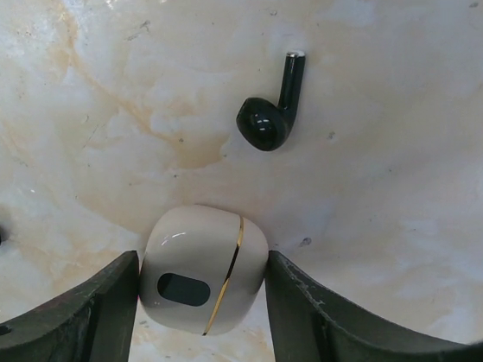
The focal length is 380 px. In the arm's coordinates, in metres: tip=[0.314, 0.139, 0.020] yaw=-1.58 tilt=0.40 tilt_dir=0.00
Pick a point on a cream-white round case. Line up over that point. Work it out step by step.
Cream-white round case: at (202, 271)
Going straight down, the gripper lands at: (202, 258)
Offset right in the picture: about 0.000 m
Offset up in the picture: about 0.007 m (measured in the arm's xy plane; from this camera angle, the point appears below the landing spot)
Picture right, in the arm's axes = (cos(yaw), sin(yaw)) = (cos(-1.58), sin(-1.58)) = (-0.009, -1.000)
Picture up, in the arm's axes = (-sin(yaw), cos(yaw)) = (1.000, -0.009)
Move = offset right * picture right + offset up * picture up = 0.000 * (-0.009, -1.000) + 0.007 * (1.000, -0.009) = (0.007, 0.000) m
Goal = tip + move = (0.314, 0.139) + (0.007, 0.000) = (0.321, 0.139) m
Length of the move = sqrt(0.007^2 + 0.000^2) = 0.007 m
Lined up before moving (within 0.02 m)? 0.007 < 0.02, so yes
